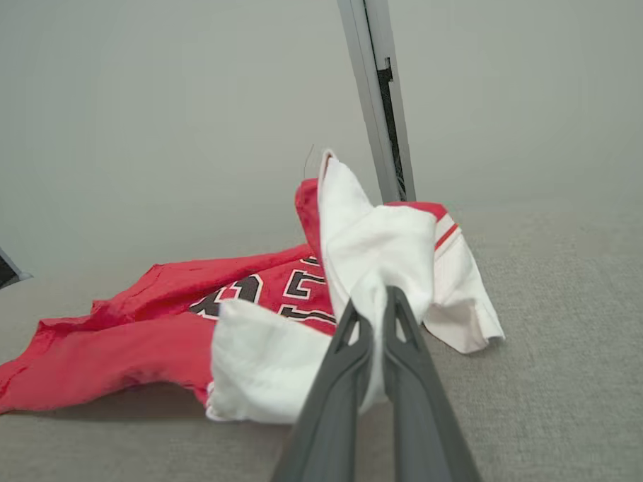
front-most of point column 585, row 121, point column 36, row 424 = point column 36, row 424
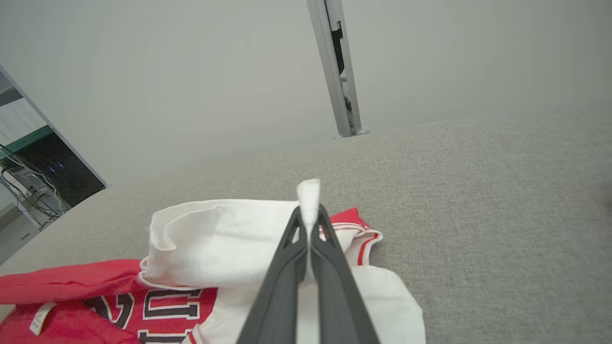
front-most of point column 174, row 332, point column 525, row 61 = point column 174, row 332
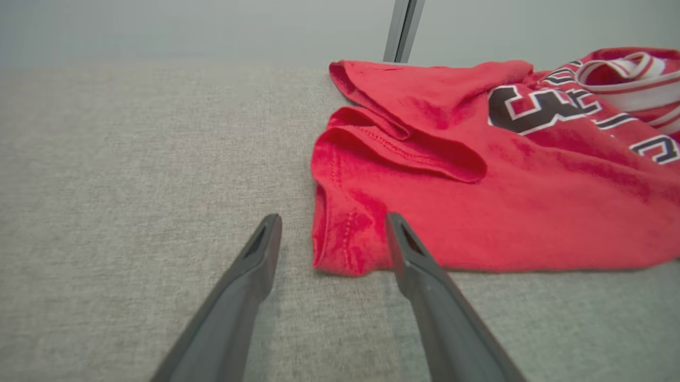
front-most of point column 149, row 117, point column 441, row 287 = point column 441, row 287
